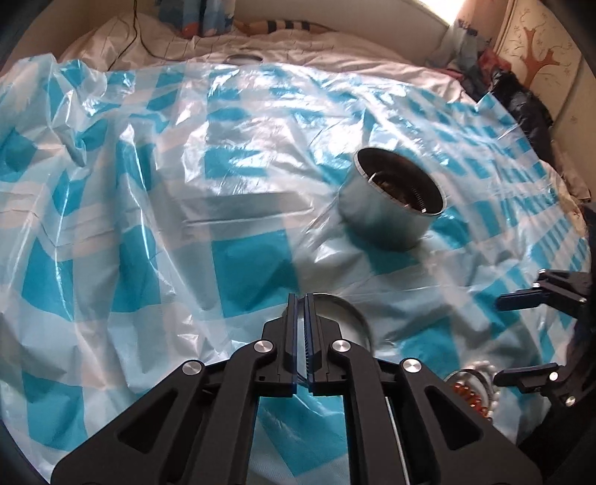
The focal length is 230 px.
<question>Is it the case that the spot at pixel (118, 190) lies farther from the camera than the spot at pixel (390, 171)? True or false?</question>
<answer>false</answer>
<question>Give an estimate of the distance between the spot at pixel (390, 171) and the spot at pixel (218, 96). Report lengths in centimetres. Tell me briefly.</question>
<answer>Somewhere around 29.1 centimetres.</answer>
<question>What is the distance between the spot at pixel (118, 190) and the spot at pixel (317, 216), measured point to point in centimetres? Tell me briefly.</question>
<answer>About 16.9 centimetres.</answer>
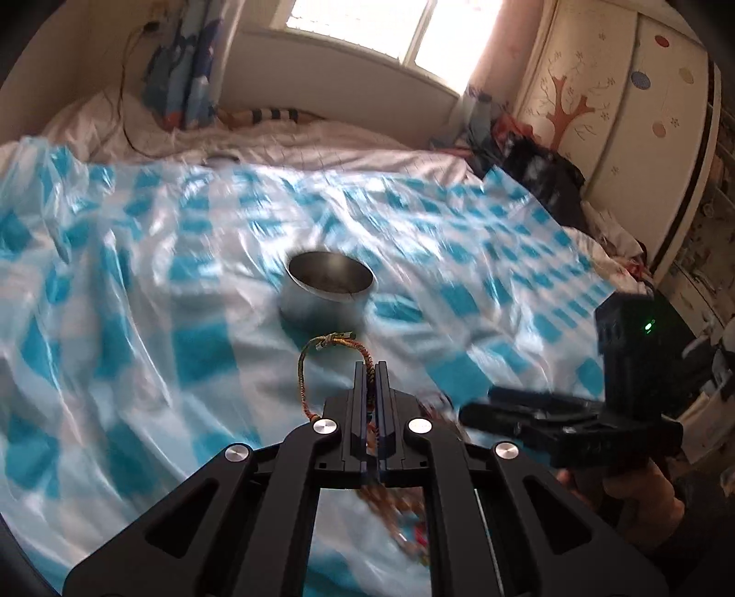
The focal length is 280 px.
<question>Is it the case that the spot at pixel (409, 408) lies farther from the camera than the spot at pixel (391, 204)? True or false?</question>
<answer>false</answer>
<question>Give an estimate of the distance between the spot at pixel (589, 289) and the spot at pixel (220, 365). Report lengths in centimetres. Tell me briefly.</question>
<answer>Somewhere around 82.7 centimetres.</answer>
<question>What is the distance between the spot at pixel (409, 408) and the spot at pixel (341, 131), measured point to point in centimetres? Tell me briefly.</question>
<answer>About 109.7 centimetres.</answer>
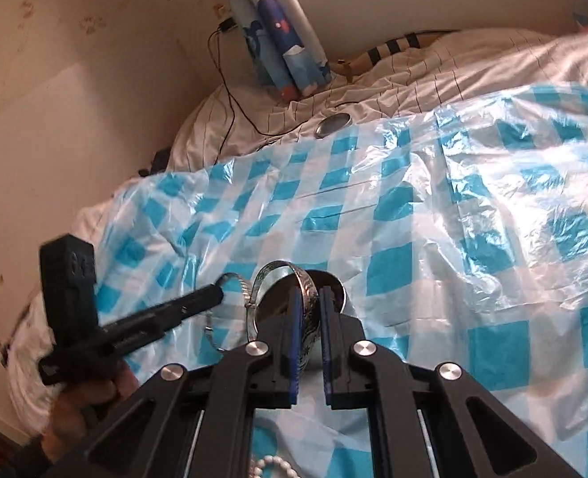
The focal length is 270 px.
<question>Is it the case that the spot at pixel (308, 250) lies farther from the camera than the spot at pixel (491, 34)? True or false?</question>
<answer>false</answer>
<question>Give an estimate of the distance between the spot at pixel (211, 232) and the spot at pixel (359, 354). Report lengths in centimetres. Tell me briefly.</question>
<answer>Somewhere around 45.8 centimetres.</answer>
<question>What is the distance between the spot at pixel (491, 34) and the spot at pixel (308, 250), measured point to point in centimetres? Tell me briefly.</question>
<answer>About 88.3 centimetres.</answer>
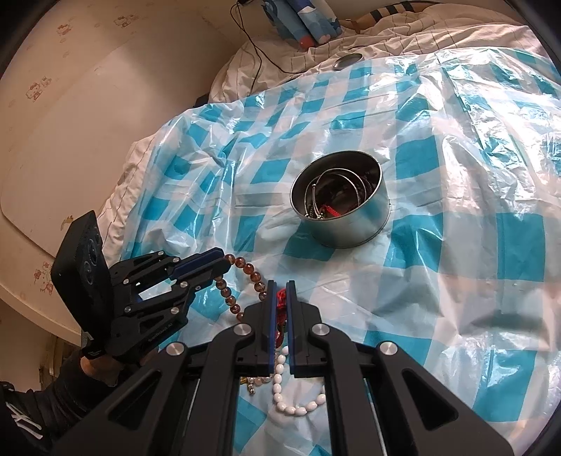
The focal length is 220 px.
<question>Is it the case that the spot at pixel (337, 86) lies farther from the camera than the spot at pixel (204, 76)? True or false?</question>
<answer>false</answer>
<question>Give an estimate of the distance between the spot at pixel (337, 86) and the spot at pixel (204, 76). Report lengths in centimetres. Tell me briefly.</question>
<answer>Somewhere around 76.3 centimetres.</answer>
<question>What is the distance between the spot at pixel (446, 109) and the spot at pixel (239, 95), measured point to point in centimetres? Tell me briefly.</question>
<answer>About 63.6 centimetres.</answer>
